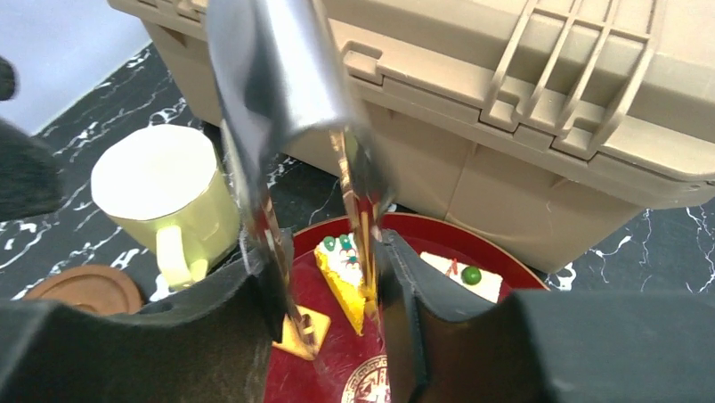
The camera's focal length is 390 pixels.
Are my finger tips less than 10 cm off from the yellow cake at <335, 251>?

no

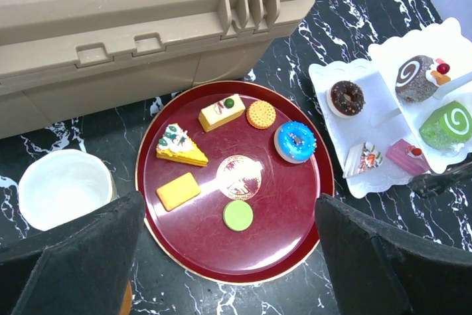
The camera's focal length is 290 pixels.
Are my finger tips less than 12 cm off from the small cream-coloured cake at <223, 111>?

no

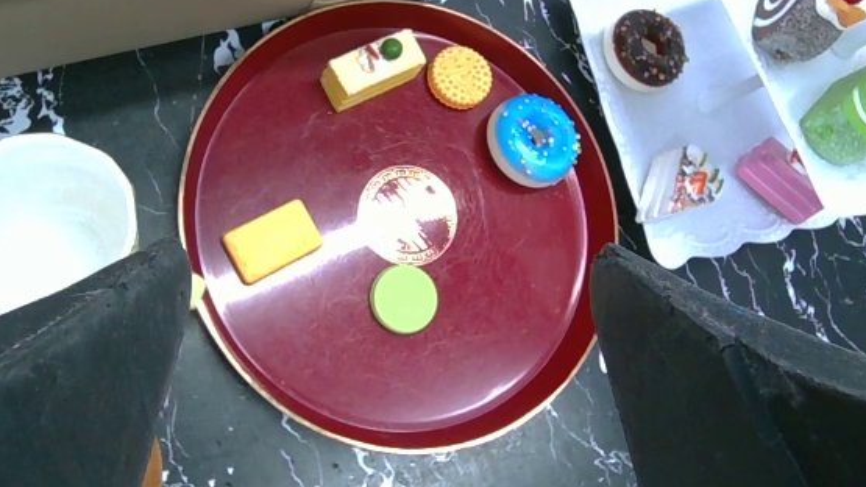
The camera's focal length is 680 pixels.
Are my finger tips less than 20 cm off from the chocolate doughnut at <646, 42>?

no

